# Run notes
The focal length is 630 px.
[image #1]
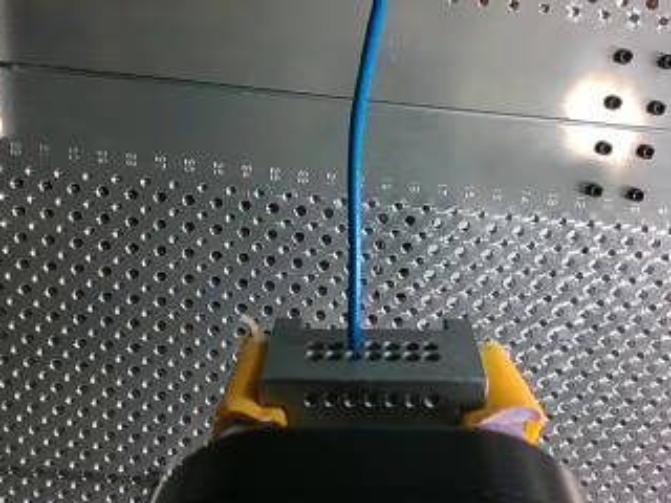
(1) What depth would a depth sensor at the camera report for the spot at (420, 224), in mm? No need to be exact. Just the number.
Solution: 456
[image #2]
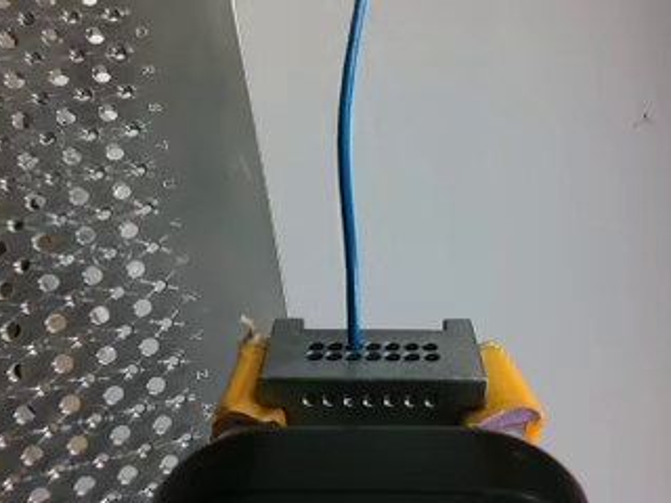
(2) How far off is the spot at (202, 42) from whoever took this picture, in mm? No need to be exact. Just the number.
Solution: 344
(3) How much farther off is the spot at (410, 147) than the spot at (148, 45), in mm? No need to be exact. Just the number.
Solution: 716
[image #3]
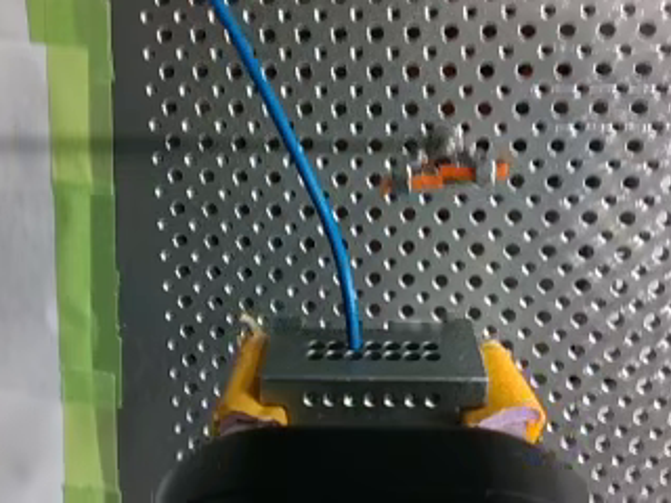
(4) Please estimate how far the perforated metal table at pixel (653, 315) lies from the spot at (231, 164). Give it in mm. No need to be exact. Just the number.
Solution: 259
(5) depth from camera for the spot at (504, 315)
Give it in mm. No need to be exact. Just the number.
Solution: 372
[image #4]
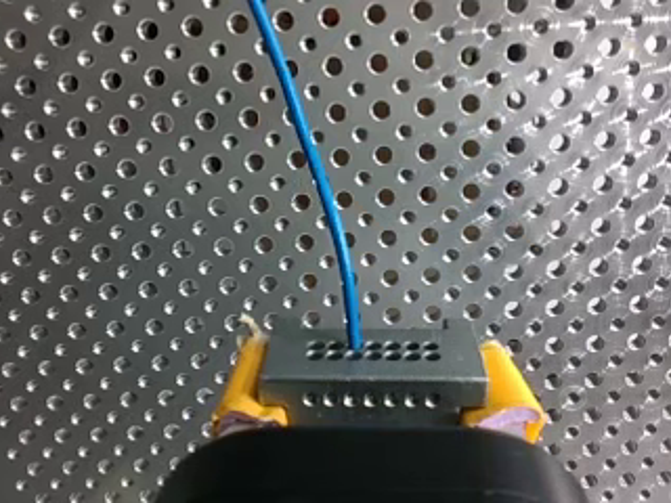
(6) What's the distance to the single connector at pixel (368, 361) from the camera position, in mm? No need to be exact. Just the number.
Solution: 126
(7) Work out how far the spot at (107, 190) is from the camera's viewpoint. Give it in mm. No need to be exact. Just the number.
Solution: 309
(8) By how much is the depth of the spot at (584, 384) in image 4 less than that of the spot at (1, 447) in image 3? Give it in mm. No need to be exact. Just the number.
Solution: 145
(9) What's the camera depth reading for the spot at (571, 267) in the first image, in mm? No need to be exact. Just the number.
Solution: 461
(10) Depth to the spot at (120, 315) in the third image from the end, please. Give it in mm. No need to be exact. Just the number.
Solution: 321
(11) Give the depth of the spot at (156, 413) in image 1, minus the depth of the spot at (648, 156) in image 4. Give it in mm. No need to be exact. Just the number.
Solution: 225
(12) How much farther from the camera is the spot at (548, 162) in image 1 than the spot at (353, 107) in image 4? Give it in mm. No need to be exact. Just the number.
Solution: 152
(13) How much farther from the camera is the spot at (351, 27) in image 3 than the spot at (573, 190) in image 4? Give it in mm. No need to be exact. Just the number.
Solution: 58
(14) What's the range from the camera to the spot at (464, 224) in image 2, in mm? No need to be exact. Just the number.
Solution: 1066
